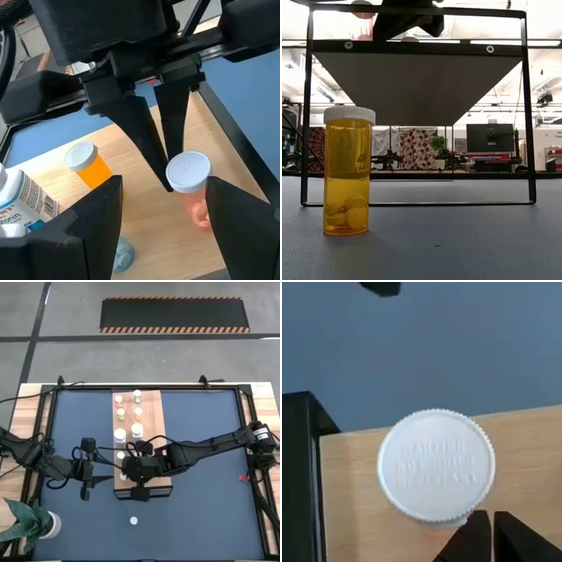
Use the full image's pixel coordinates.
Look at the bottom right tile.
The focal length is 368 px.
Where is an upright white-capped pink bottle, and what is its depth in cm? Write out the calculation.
Position in the image: (438, 465)
Edge pixels: (391, 428), (480, 501)
Apparent size = √((480 − 391)² + (501 − 428)²) = 115 px
Actual size ≈ 2.7 cm
Depth = focal length × actual size ÷ apparent size = 368 × 2.7 ÷ 115 = 8.6 cm
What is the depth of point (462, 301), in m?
0.342
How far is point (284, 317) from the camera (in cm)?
32.9
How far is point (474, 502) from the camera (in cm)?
8.3
